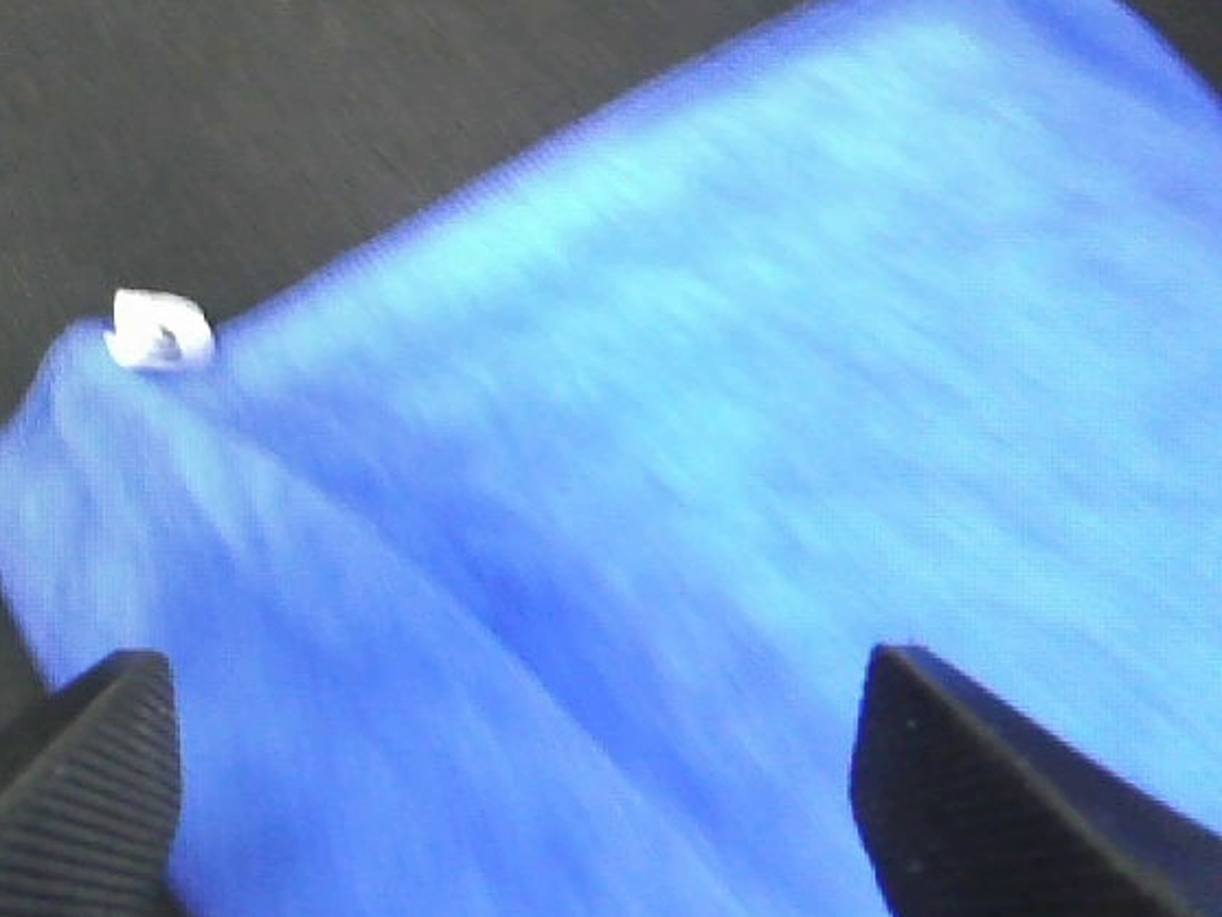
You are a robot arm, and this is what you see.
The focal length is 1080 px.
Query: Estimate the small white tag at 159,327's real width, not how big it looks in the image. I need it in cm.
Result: 2 cm
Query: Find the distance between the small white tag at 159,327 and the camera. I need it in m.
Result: 0.24 m
